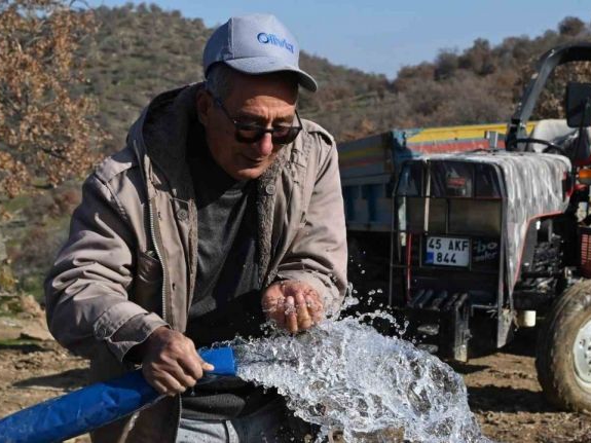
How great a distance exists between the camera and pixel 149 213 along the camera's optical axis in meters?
2.67

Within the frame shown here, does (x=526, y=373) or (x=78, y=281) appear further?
(x=526, y=373)

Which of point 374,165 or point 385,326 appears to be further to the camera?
point 374,165

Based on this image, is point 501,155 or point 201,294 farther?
point 501,155

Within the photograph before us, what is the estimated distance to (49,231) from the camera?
30811 mm

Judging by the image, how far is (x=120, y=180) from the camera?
2657mm

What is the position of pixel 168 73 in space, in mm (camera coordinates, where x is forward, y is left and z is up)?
(56356, 7077, 8222)

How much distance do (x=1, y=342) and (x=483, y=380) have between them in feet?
17.7

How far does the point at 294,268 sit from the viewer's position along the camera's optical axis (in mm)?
2938

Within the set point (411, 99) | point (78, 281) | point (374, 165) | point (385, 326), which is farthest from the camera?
point (411, 99)

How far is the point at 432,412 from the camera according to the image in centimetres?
309

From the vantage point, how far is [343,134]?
1474 inches

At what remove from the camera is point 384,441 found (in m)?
3.21

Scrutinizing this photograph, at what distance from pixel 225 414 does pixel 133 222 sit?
644 mm

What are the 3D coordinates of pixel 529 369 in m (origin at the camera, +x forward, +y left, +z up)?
(8.06, -1.88, -1.19)

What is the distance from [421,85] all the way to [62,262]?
45.2 metres

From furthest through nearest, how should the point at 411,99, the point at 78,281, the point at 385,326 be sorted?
the point at 411,99
the point at 385,326
the point at 78,281

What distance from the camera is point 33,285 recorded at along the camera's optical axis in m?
22.1

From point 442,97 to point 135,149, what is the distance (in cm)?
4055

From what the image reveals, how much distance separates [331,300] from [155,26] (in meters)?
65.8

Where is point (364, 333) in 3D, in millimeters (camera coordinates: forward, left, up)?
(2889, -197, -320)

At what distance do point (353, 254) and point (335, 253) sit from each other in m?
5.66

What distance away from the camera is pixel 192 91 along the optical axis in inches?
113
